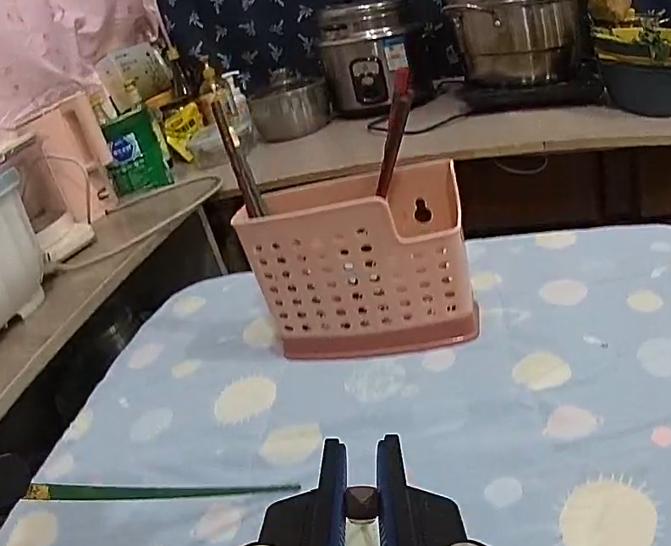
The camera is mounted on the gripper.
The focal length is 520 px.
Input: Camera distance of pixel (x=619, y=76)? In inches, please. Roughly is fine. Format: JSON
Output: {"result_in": 32}
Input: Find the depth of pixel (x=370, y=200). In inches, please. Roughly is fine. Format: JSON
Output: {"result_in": 16}
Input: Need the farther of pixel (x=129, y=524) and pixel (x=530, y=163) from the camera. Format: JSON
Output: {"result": "pixel (x=530, y=163)"}
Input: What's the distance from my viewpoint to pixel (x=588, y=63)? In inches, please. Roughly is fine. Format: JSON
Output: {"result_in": 37}
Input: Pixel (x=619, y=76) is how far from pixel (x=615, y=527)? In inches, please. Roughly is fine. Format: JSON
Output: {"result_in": 32}
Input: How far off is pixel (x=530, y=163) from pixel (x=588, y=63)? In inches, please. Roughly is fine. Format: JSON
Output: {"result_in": 12}
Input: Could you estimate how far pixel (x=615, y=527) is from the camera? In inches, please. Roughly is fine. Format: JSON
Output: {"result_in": 10}
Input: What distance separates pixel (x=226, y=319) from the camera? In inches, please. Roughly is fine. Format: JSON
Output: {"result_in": 24}
